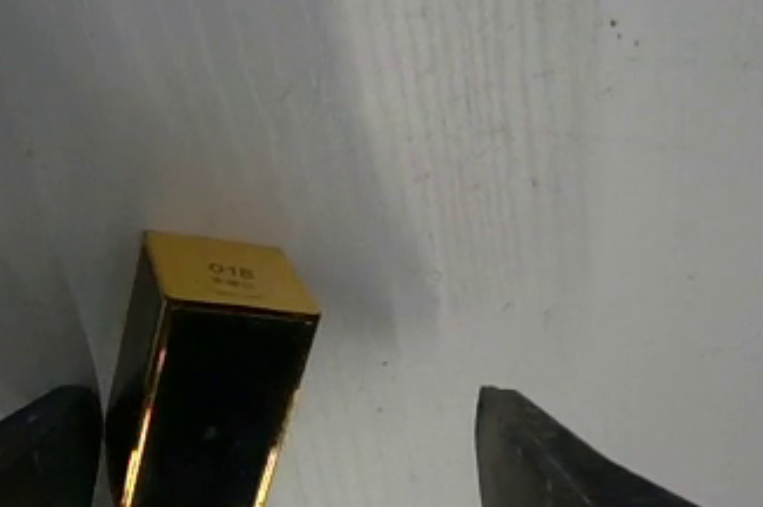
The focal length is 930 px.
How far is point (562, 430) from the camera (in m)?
0.120
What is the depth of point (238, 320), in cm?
12.6
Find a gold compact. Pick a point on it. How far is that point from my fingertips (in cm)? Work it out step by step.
Where the fingertips would meet: pixel (282, 408), depth ≈ 14.9 cm
Gold compact: pixel (221, 320), depth ≈ 12.5 cm
Ahead = object depth − fingertip depth = 12.5 − 14.9 = -2.4 cm
Right of the fingertips ≈ -0.7 cm
Down from the fingertips ≈ -1.5 cm
Distance = √(ahead² + right² + down²) = √((-2.4)² + (-0.7)² + (-1.5)²) = 2.9 cm
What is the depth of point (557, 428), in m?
0.122
